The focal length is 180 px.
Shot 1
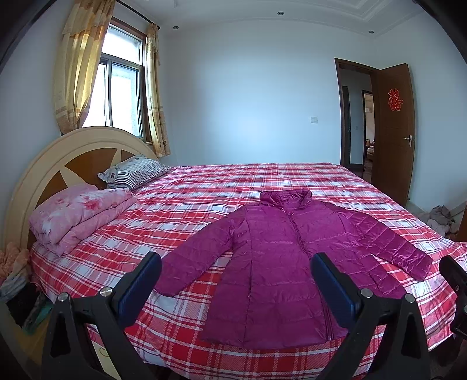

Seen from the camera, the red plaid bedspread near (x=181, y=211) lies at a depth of 77 cm.
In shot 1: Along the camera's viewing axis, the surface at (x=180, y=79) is 212 cm out.
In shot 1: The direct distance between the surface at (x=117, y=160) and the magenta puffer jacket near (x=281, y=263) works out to 149 cm.
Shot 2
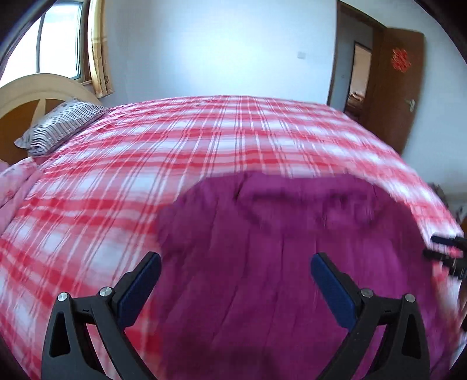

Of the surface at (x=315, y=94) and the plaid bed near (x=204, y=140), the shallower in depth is the plaid bed near (x=204, y=140).
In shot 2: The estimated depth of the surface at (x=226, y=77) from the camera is 164 cm.
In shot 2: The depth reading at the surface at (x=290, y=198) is 25 cm.
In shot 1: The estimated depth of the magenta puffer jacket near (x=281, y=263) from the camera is 40 cm.
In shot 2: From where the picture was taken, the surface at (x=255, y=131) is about 52 cm away.
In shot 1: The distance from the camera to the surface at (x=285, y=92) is 207 cm.
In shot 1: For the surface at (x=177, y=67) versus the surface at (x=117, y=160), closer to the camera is the surface at (x=117, y=160).
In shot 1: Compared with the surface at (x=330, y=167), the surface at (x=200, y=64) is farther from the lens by 71 cm.
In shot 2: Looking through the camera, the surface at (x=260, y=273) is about 17 cm away.
